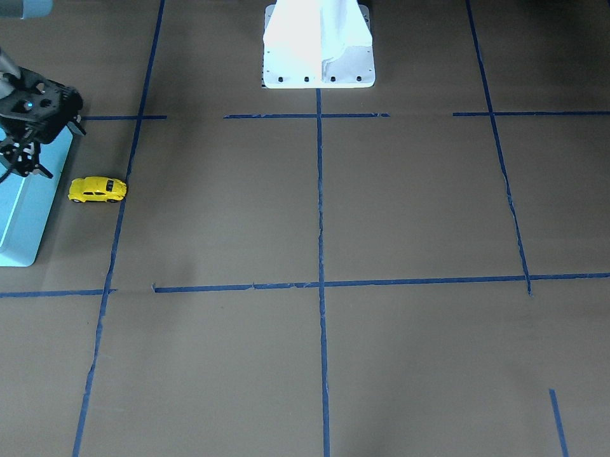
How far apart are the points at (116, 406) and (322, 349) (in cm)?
35.4
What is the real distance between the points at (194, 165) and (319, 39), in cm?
38.5
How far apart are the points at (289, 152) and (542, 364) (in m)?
0.654
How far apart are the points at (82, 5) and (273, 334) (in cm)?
97.6
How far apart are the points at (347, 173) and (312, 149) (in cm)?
9.8
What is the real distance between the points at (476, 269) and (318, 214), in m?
0.332
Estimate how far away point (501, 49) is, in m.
1.109
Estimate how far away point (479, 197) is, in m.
0.926
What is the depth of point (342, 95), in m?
1.019
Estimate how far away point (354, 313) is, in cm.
81.3
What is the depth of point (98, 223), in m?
0.864
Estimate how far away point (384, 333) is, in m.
0.802
